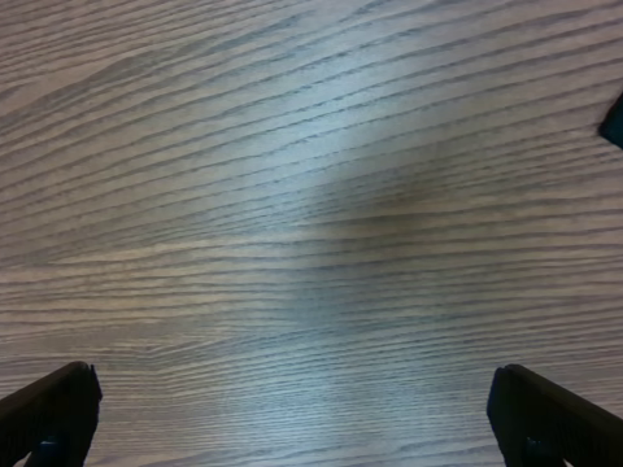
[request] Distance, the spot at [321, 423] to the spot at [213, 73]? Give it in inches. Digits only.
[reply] 10
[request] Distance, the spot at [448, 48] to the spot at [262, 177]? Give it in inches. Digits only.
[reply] 5
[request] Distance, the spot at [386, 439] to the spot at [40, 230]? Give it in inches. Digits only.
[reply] 11
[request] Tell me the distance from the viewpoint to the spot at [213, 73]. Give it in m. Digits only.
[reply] 0.25
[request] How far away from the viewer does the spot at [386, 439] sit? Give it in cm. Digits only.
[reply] 29
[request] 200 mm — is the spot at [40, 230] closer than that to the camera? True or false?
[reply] false
